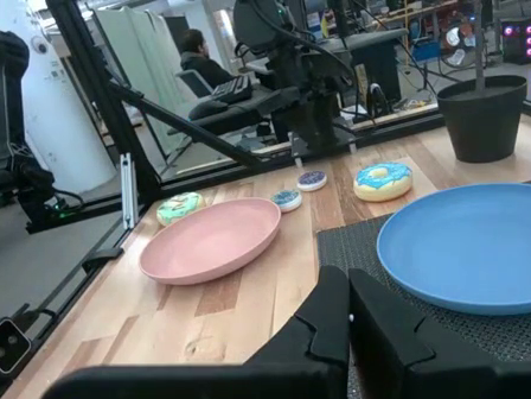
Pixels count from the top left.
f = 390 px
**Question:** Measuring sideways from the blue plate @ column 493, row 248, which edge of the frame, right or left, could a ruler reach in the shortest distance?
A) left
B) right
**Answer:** B

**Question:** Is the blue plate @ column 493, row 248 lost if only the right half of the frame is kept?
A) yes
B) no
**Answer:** B

